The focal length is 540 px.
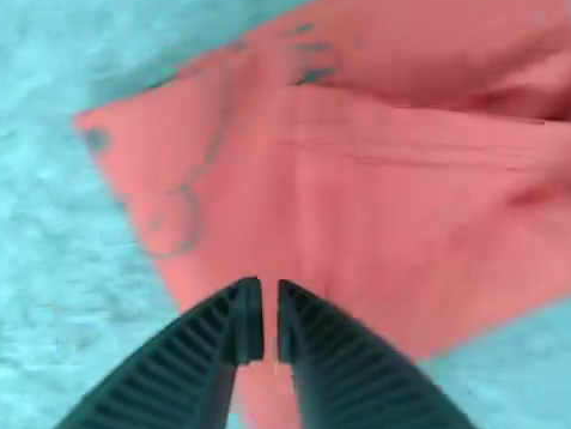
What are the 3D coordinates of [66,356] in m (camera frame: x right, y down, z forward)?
(-0.090, 0.058, 0.225)

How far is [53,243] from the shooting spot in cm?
21.5

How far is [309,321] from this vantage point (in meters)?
0.116

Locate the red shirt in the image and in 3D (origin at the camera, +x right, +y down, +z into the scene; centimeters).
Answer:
(392, 144), at (3.9, -2.6, 19.9)

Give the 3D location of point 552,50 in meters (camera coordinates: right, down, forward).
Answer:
(0.097, -0.059, 0.194)

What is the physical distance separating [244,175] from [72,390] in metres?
0.116

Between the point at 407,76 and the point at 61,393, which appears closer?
the point at 407,76

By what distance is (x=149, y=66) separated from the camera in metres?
0.199

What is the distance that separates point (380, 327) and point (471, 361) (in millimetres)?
40

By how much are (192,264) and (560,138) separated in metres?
0.147

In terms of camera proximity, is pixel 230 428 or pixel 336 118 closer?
pixel 336 118

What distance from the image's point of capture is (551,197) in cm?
20.4

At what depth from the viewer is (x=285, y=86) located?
19.8cm

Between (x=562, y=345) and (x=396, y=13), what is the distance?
14.6cm

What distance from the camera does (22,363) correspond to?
0.741 feet

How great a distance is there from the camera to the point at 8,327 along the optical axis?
22.3 centimetres

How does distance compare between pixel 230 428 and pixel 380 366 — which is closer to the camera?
pixel 380 366

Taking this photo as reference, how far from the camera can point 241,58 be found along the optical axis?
197 millimetres
